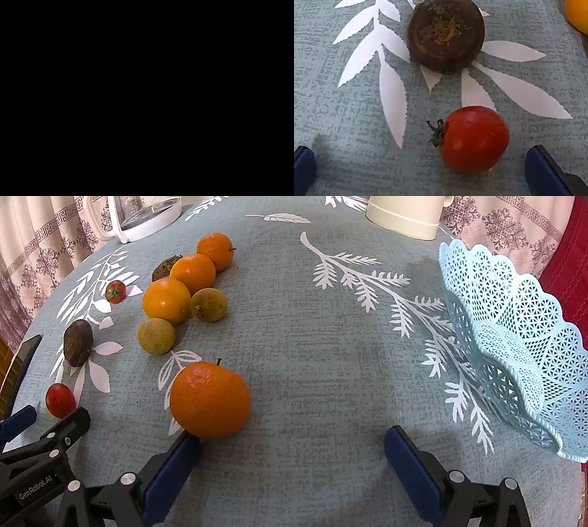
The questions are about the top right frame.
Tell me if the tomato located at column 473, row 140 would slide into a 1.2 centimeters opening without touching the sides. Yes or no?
No
